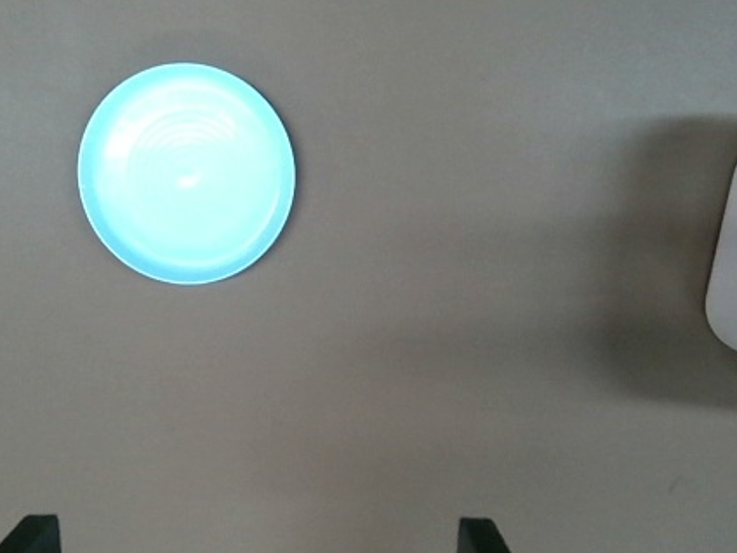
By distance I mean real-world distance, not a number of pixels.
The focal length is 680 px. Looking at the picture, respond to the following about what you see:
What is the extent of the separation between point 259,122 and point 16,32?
22.2 cm

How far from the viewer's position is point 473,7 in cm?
58.0

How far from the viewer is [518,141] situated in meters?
0.60

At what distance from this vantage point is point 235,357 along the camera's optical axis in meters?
0.61

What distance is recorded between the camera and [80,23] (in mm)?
554

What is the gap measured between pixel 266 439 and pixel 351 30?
1.220 ft

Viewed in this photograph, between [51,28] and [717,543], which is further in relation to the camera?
[717,543]

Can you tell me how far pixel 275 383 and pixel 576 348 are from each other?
27.7cm

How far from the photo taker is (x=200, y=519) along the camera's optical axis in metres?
0.63

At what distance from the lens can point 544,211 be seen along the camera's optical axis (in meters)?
0.61

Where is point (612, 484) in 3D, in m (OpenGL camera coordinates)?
(0.231, -0.199, -0.659)

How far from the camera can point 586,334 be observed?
63.3cm

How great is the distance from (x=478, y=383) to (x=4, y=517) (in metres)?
0.48

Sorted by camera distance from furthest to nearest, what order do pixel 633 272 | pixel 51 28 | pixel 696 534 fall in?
pixel 696 534
pixel 633 272
pixel 51 28

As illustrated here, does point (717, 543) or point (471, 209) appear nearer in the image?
point (471, 209)

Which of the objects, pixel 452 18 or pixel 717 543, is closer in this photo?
pixel 452 18

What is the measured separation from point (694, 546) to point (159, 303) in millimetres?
565

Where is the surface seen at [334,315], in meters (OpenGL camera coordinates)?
(-0.032, -0.036, -0.611)

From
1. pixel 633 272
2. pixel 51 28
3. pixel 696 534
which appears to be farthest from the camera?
pixel 696 534

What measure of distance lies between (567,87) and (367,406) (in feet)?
1.08

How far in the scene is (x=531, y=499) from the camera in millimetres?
655

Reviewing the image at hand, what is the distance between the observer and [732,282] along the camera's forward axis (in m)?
0.58

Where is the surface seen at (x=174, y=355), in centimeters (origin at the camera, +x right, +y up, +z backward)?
(-17.9, -7.3, -60.4)
